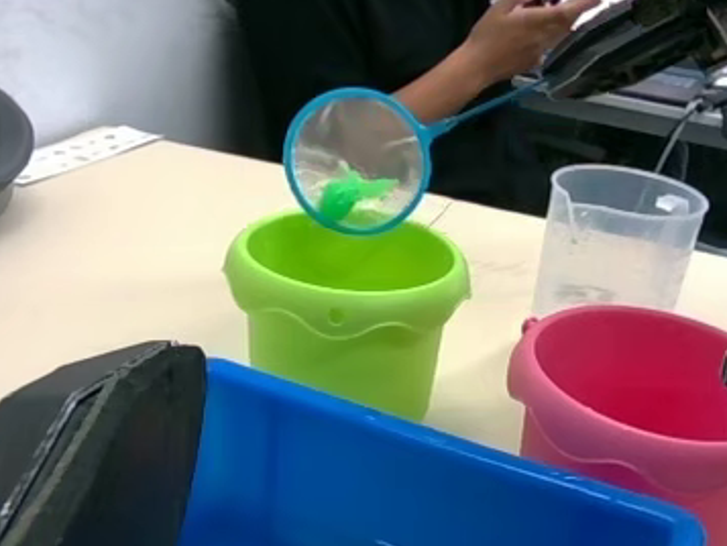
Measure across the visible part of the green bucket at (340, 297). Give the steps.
Real span: about 10.7 cm
Edge pixels: (226, 258), (440, 331)
Apparent span = sqrt((440 - 226)^2 + (331 - 258)^2) = 226 px
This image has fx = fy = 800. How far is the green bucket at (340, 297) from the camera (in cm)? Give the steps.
Depth = focal length * real span / apparent span = 800 * 10.7 / 226 = 37.9 cm
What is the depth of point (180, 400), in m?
0.09
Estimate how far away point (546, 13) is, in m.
0.83
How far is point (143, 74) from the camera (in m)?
0.95
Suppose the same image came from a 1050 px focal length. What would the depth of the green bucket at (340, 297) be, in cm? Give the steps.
Depth = focal length * real span / apparent span = 1050 * 10.7 / 226 = 49.7 cm
